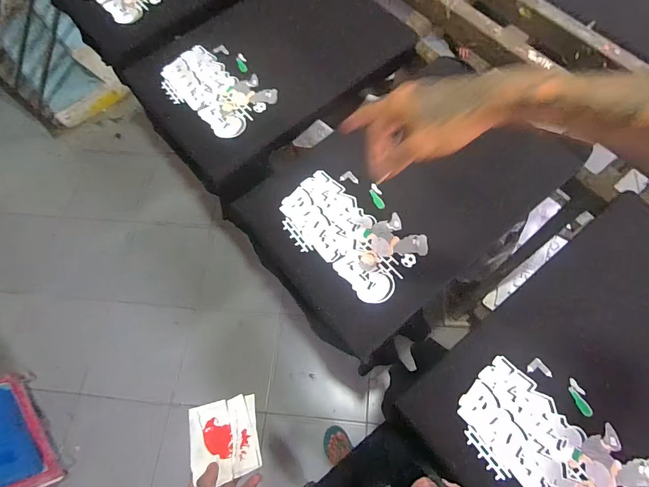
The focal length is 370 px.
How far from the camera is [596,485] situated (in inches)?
20.63

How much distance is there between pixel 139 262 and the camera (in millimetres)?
1815

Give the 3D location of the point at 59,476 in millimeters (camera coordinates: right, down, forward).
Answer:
(-957, 844, 1314)

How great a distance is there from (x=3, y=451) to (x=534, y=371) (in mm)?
1582

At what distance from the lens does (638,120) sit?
0.230 metres

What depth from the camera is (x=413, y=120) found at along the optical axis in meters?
0.333

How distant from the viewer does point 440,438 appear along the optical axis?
59.0 cm

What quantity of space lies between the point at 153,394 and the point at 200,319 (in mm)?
355

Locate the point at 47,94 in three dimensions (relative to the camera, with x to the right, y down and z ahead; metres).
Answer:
(-1.415, -0.756, 1.945)

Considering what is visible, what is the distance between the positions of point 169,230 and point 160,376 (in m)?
0.715

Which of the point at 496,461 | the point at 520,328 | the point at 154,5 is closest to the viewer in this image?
the point at 496,461

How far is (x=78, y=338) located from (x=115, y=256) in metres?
0.411

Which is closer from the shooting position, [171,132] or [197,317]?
[171,132]

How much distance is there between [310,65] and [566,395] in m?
0.869

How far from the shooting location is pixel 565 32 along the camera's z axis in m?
0.831

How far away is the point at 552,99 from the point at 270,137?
646mm

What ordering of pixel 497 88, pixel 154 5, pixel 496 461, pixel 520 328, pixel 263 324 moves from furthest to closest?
pixel 263 324 > pixel 154 5 > pixel 520 328 > pixel 496 461 > pixel 497 88

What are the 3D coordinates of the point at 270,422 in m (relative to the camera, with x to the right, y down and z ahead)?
(-0.215, 0.713, 1.436)

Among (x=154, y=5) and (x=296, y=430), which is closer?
(x=154, y=5)

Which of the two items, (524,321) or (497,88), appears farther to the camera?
(524,321)

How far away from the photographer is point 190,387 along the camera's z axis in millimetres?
1549

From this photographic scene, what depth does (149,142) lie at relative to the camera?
223.7 centimetres

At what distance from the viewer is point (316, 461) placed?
1.322 m
